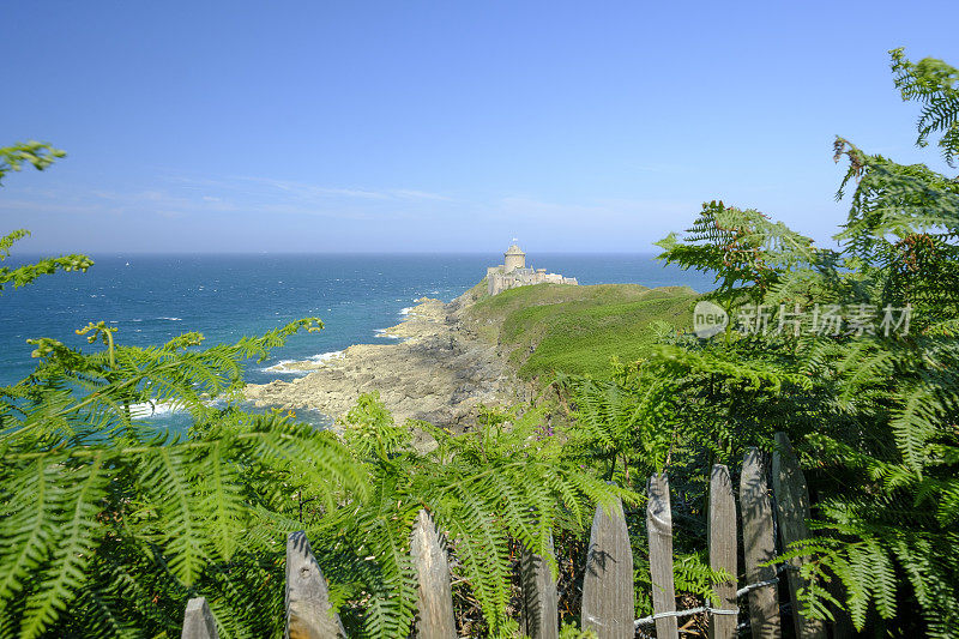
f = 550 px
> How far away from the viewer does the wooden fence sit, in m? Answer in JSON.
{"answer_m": 1.31}
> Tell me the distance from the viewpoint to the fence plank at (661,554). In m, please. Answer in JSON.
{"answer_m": 1.33}
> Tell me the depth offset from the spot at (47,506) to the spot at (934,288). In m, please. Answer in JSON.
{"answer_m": 0.23}
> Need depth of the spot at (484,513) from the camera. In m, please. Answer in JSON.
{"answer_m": 1.22}
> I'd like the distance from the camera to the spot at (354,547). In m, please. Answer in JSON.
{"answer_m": 1.23}
